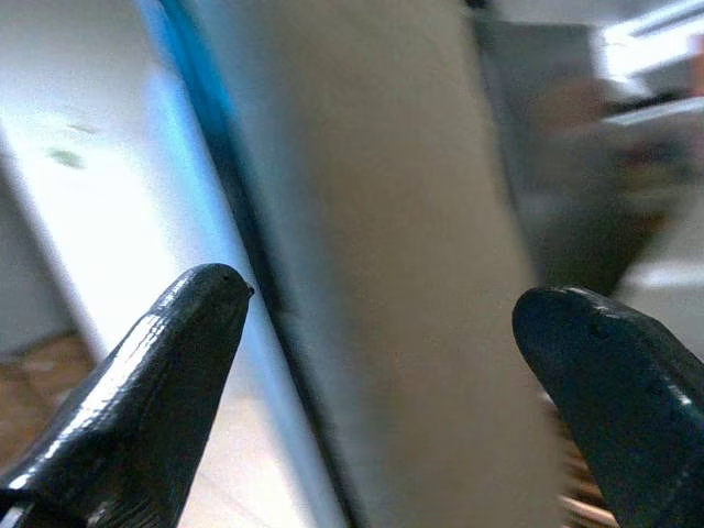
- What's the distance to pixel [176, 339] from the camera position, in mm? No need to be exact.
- 69 mm.
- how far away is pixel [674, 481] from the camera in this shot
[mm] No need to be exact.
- 61 mm.
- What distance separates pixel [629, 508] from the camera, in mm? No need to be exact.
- 68 mm.
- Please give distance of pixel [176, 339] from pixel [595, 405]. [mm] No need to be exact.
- 70 mm.
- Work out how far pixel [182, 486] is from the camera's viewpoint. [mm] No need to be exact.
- 65 mm.
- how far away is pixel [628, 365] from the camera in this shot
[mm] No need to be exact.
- 69 mm.
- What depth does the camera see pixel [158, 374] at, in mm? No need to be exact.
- 63 mm.
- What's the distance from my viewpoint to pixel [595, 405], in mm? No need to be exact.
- 75 mm.
